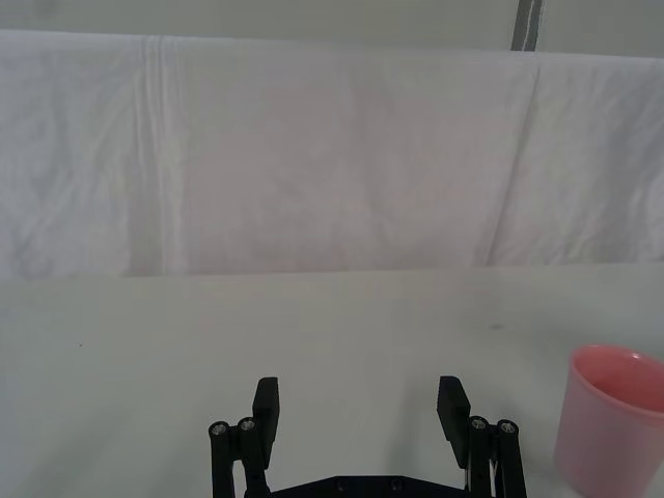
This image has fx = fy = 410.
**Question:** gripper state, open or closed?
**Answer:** Open, fingers spread apart

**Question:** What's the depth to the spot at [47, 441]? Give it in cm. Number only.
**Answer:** 31.4

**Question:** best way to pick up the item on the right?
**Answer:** Grip it gently by opposite sides of its wall and keep it upright.

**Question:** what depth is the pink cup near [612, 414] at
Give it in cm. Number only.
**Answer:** 24.3

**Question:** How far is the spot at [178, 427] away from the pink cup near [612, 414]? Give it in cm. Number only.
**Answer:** 30.5

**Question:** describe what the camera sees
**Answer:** A black two-finger gripper over a pale surface with a pink cup at the right and a white cloth hanging across the back.

